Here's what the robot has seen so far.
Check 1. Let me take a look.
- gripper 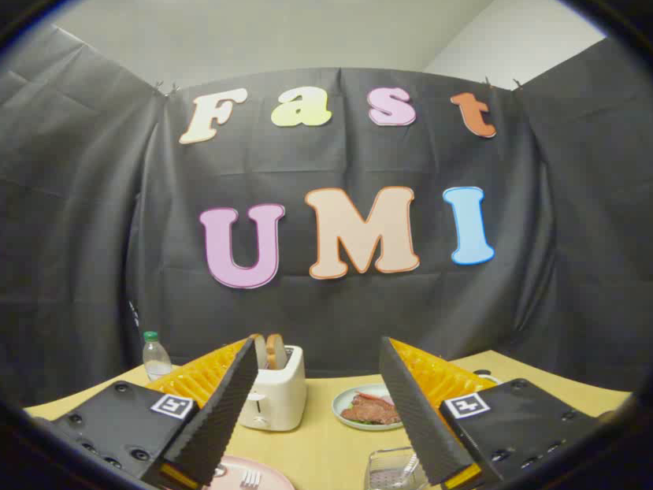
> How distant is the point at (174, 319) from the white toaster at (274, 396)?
59.4 centimeters
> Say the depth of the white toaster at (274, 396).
36.2 centimeters
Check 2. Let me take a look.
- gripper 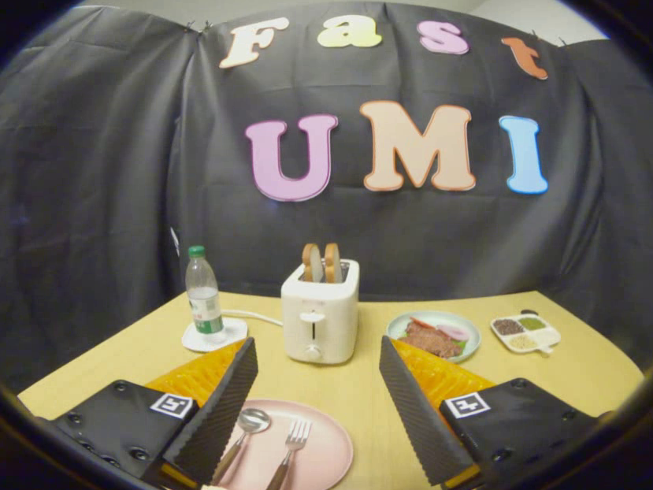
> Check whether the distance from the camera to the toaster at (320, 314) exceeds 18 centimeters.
Yep
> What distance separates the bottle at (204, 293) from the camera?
44.2 centimeters
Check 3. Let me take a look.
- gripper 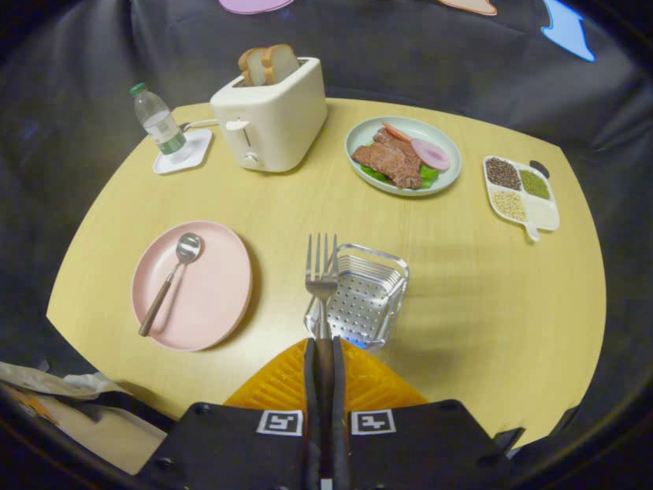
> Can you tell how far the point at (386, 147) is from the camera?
38.9 centimeters
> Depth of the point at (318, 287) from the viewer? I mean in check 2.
41.3 centimeters
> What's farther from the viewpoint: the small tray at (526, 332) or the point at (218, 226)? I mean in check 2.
The point at (218, 226)
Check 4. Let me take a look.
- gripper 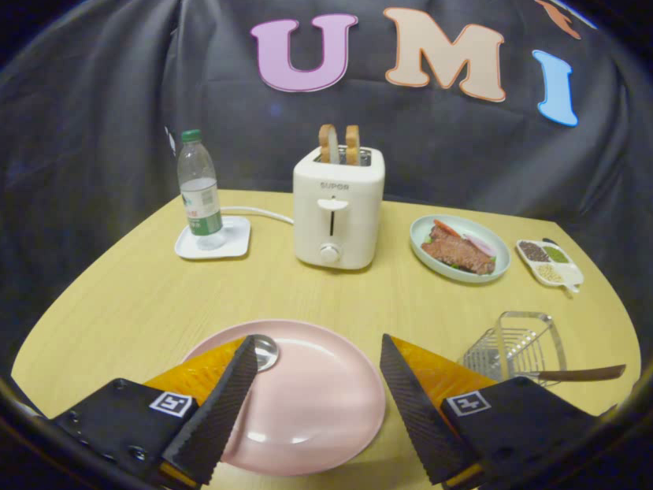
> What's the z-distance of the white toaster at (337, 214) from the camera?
34.2 centimeters
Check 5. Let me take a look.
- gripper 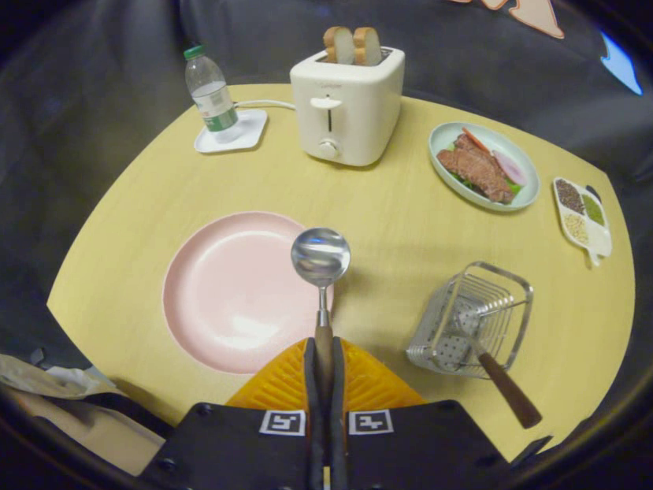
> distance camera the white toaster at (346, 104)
26.4 centimeters
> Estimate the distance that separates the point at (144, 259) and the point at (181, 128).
39.3 centimeters
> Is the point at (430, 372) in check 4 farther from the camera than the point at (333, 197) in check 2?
Nope
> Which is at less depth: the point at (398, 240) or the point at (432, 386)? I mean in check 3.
The point at (432, 386)
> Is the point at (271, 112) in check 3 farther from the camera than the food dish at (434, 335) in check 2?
Nope
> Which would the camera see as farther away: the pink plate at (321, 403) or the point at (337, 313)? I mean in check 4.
The point at (337, 313)
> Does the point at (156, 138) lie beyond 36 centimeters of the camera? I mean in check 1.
Yep
